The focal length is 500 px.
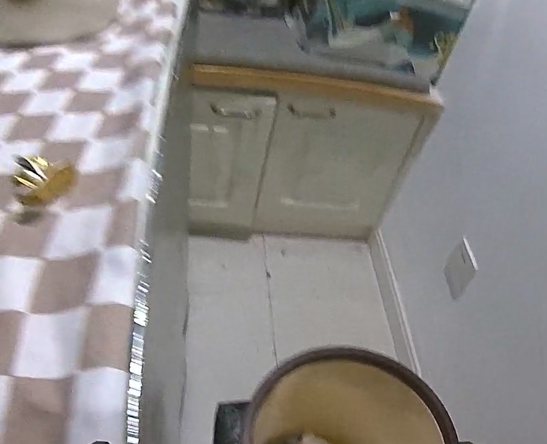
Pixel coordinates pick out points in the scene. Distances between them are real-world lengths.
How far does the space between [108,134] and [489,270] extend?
72.6 cm

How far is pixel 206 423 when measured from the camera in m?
0.954

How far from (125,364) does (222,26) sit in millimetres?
986

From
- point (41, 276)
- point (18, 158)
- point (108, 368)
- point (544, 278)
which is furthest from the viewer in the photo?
point (544, 278)

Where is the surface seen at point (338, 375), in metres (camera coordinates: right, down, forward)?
(0.077, 0.180, 0.561)

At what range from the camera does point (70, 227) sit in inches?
11.44

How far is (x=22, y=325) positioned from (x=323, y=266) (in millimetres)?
1124

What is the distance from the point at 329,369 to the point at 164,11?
460mm

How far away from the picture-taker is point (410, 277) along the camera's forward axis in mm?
1162

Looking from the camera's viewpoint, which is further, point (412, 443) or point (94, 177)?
point (412, 443)

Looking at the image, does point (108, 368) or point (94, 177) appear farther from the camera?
point (94, 177)

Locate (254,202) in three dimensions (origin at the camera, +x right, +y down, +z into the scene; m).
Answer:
(-0.048, -0.051, 1.256)

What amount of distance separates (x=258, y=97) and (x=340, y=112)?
0.186m

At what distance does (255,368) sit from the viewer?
106.8 cm

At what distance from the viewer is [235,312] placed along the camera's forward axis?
116.9 centimetres

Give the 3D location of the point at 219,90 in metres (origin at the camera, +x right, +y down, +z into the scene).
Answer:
(-0.110, -0.276, 1.003)

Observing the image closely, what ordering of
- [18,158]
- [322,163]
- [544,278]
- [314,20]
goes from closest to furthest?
1. [18,158]
2. [544,278]
3. [314,20]
4. [322,163]

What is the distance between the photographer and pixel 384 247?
1.314 meters

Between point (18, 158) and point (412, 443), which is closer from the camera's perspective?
point (18, 158)

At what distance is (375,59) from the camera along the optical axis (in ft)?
3.419

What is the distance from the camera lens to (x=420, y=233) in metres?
1.133

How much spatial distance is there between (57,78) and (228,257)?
2.948 feet

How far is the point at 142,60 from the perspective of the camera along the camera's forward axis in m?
0.450
